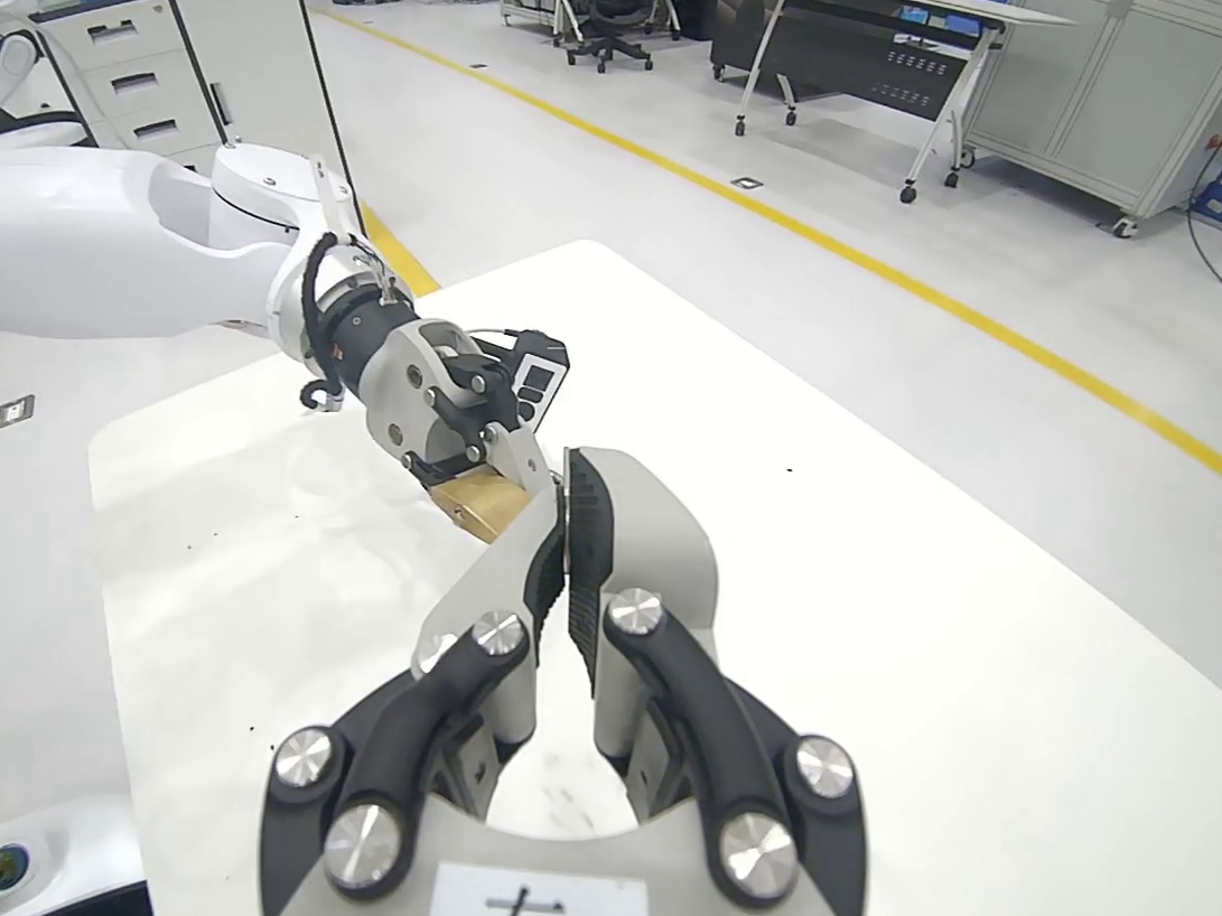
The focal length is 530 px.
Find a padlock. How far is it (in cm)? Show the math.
Location: (473, 506)
Endpoints: (454, 523), (498, 473)
Size in pixels = sqrt((498 - 454)^2 + (523 - 473)^2) = 67 px
Actual size: about 3.2 cm
Distance from the camera = focal length * actual size / size in pixels = 530 * 3.2 / 67 = 25.3 cm
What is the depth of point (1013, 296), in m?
1.845
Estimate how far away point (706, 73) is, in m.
3.660
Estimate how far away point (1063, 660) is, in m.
0.323
